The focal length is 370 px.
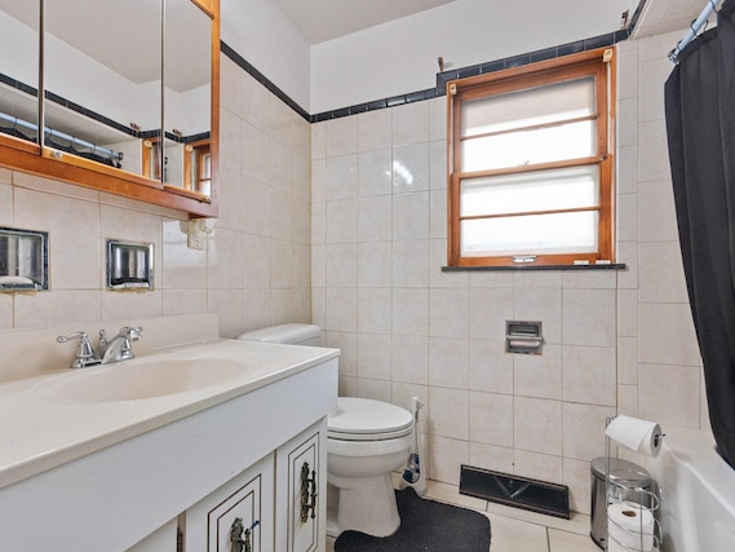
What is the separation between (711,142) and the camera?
122cm

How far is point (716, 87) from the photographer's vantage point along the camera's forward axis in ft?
3.90

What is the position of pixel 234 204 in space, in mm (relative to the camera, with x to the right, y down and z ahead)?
(-585, -312, 1590)

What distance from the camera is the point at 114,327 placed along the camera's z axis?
1079 mm

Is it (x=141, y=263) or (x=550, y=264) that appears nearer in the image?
(x=141, y=263)

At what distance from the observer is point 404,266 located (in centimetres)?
200

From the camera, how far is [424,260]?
1.96 metres

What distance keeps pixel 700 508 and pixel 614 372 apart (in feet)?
1.86

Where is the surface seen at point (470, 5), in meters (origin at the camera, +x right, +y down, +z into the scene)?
(0.52, -1.36, 1.87)

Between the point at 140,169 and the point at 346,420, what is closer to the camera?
the point at 140,169

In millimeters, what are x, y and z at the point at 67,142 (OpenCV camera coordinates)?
(-783, -347, 933)

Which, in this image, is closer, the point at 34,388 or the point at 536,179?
the point at 34,388

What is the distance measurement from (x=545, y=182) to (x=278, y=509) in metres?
1.77

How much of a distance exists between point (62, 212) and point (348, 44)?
1798mm

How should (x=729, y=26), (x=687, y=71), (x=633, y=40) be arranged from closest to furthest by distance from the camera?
1. (x=729, y=26)
2. (x=687, y=71)
3. (x=633, y=40)

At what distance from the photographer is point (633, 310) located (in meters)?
1.61

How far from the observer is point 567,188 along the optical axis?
180cm

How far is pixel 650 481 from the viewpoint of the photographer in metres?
1.45

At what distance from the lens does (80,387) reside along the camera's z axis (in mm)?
868

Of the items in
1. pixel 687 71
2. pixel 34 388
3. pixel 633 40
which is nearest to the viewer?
pixel 34 388

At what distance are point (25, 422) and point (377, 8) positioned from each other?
221 cm

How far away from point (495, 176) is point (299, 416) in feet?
4.99

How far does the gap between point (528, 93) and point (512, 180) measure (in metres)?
0.43
